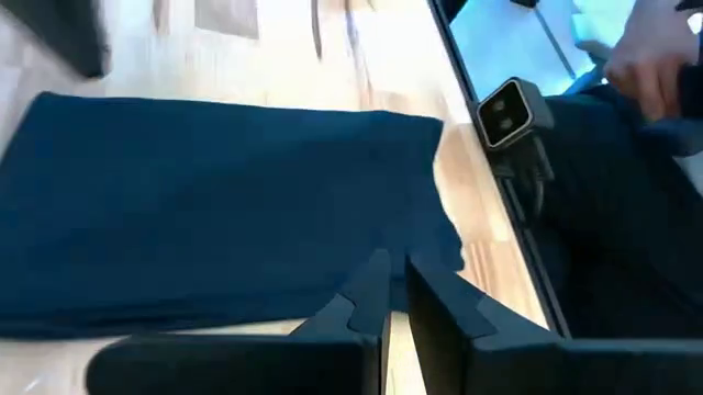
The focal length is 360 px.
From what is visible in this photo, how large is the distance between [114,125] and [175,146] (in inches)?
1.21

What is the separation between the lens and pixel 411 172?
254 millimetres

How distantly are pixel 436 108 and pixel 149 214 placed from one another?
0.23 m

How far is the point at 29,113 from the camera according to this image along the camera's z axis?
0.17 meters

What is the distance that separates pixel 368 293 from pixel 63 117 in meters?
0.19

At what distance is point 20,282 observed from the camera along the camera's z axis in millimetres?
141

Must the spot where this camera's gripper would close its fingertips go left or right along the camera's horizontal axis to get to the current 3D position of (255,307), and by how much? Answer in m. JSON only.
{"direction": "left", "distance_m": 0.058}

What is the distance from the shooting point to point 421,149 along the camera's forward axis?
268 millimetres

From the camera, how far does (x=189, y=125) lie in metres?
0.20

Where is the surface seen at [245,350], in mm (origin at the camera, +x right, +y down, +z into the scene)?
(-10, 14, 33)

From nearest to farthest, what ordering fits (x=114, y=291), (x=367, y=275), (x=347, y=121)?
(x=367, y=275)
(x=114, y=291)
(x=347, y=121)

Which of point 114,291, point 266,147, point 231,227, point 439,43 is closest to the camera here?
point 114,291

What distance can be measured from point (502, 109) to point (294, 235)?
197 millimetres

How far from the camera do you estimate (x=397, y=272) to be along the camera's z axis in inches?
3.41

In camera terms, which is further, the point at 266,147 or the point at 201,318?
the point at 266,147

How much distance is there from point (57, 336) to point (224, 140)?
0.389ft

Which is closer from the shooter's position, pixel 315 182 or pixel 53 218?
pixel 53 218

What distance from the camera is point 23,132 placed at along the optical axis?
0.17m

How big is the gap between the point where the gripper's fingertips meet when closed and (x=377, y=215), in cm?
11.7

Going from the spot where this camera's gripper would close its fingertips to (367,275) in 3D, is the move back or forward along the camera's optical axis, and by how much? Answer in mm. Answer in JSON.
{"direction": "back", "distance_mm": 29}

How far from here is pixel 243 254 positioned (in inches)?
7.13

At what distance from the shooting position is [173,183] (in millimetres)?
183

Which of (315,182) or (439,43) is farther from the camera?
(439,43)

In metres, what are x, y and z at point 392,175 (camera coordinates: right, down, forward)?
(0.026, -0.019, 0.246)

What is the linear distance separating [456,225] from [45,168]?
0.767 feet

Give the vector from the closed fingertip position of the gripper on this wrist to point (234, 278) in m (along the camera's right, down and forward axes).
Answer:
(-0.069, 0.018, 0.065)

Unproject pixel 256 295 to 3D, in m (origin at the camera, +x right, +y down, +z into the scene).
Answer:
(-0.048, 0.046, 0.175)
